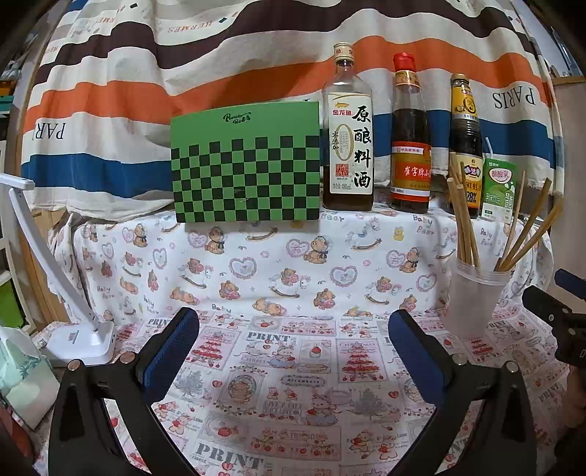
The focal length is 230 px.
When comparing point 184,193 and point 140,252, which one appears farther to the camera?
point 140,252

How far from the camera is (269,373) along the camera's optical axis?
207mm

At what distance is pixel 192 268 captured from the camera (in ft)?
0.96

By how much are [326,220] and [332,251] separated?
40mm

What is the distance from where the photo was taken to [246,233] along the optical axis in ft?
0.90

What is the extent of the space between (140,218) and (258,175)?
0.21 metres

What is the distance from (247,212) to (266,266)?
0.255 ft

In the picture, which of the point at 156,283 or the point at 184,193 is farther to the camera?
the point at 156,283

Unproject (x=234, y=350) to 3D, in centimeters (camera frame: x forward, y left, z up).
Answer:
(24.0, 6.8, -12.5)

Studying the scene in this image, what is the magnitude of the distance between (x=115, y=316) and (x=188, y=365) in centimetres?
25.1

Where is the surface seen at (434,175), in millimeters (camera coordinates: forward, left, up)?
(326, -252, 121)

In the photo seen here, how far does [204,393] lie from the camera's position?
0.17 meters

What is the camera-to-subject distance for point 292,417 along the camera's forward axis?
15.4cm

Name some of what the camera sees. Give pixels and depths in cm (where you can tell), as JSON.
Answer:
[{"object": "cup", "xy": [474, 304], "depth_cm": 20.5}, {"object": "green checkered box", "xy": [245, 165], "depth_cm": 22.7}, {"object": "chopsticks", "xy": [465, 220], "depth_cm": 17.6}, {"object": "green drink carton", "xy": [498, 190]}]

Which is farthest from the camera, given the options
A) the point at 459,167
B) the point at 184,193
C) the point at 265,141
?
the point at 459,167

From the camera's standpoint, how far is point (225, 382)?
19.0cm

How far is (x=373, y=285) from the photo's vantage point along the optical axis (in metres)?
0.29

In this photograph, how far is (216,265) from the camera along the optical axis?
0.29 m
